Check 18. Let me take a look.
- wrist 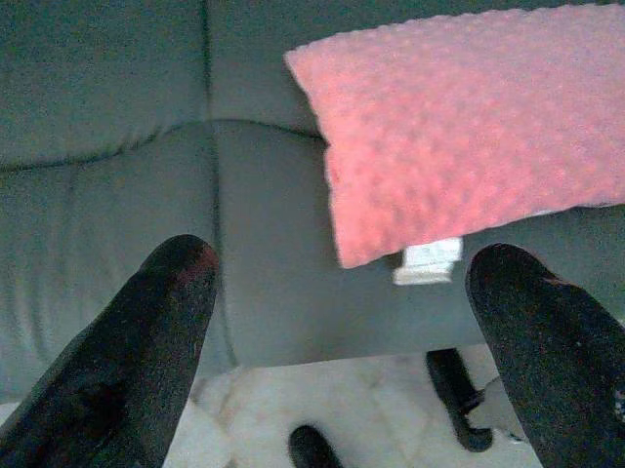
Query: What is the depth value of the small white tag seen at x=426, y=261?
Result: The small white tag seen at x=426, y=261 sits about 11.4 inches away.
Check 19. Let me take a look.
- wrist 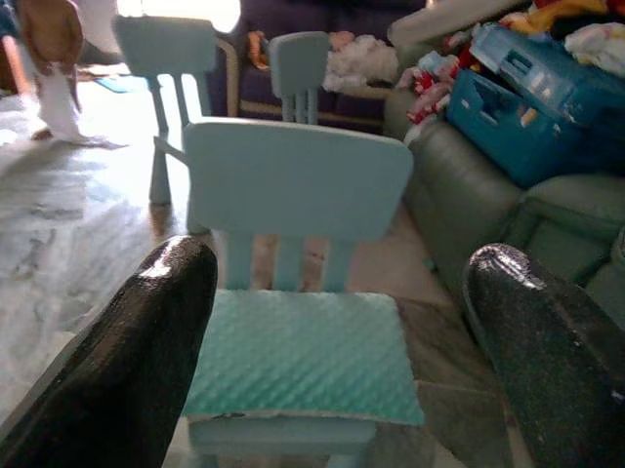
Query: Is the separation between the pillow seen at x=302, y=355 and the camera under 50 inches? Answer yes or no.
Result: Yes
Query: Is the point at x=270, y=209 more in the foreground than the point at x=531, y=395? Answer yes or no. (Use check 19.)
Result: No
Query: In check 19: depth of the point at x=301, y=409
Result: Its depth is about 19.5 inches.
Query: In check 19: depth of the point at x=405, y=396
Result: Roughly 21.5 inches from the viewpoint.
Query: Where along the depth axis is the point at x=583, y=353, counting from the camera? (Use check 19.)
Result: Approximately 2.4 inches.
